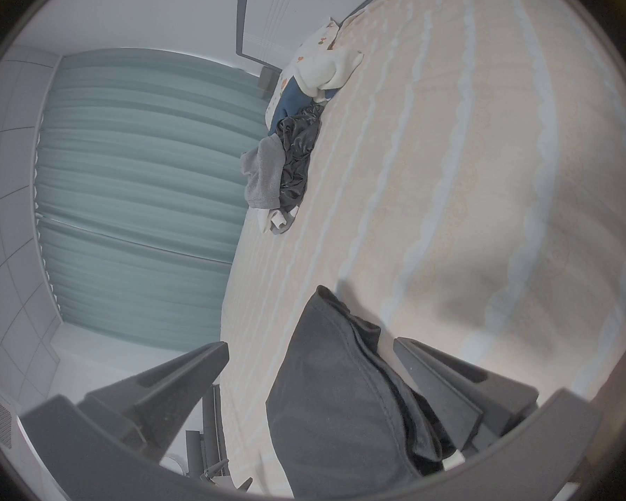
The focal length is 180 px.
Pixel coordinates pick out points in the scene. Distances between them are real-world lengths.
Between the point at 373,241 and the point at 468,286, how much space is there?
0.104 m

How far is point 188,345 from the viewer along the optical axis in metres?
1.991

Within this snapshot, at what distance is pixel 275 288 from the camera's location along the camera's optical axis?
41.2cm

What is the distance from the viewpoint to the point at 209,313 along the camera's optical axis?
1.919 m

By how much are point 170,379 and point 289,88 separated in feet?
1.695

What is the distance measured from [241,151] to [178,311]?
6.122 feet

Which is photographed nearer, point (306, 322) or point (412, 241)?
point (412, 241)

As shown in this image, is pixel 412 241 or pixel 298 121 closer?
pixel 412 241

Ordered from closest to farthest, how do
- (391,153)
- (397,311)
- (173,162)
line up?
(397,311)
(391,153)
(173,162)

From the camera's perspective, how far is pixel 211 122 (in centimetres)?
113.5

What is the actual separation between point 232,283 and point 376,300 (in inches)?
45.86

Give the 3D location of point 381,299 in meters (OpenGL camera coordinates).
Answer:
(0.064, -0.046, -0.163)

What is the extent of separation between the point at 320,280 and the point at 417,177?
17.8cm

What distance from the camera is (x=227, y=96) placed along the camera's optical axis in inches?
42.61

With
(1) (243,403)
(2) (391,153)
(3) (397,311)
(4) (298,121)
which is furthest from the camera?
(1) (243,403)

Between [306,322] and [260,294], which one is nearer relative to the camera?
[306,322]

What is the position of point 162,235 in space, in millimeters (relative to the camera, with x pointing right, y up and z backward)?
(-1385, 139, -1365)

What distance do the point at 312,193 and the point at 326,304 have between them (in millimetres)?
233

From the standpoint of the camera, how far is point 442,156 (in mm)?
130

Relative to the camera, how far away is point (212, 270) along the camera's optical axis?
170.9 cm

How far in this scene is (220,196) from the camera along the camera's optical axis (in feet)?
4.724

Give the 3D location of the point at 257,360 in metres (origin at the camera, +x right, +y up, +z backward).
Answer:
(-0.148, -0.294, -0.427)

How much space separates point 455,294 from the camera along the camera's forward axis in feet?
0.348
